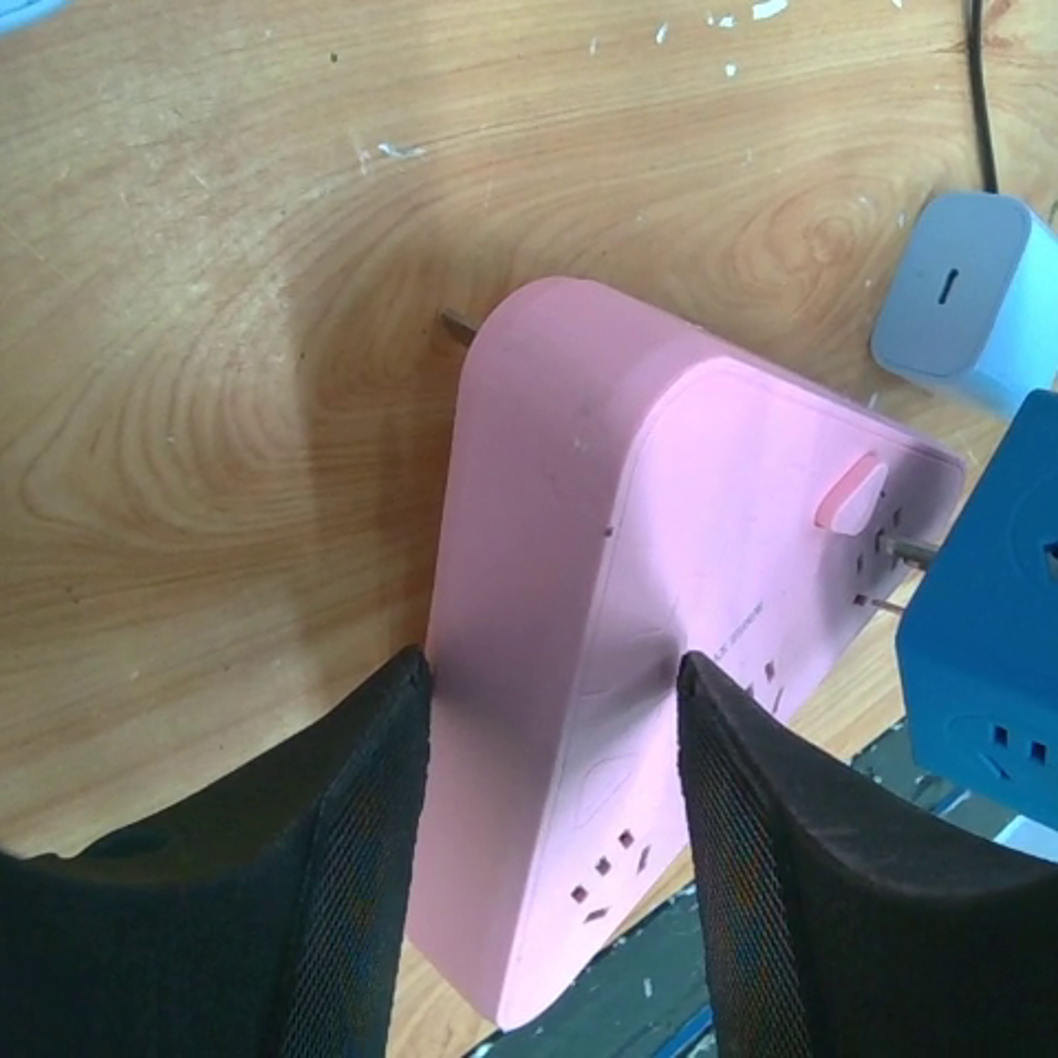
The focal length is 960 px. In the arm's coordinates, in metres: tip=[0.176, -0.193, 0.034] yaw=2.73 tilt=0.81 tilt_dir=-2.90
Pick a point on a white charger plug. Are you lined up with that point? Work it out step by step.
White charger plug: at (992, 285)
Where the gripper would land if lowered straight down: (554, 656)
Error right in the picture ≈ 0.122 m
Error up in the picture ≈ 0.047 m
Picture right, in the arm's axes = (cos(yaw), sin(yaw)) = (cos(2.73), sin(2.73)) = (-0.916, 0.400)
Picture up, in the arm's axes = (-sin(yaw), cos(yaw)) = (-0.400, -0.916)
Move = error right × picture right + error up × picture up = 0.122 × (-0.916, 0.400) + 0.047 × (-0.400, -0.916) = (-0.131, 0.006) m
New position = tip + move = (0.176, -0.193) + (-0.131, 0.006) = (0.045, -0.187) m
Distance to move = √((-0.131)² + 0.006²) = 0.131 m
Lined up (within 0.02 m)? 0.131 ≥ 0.02, so no
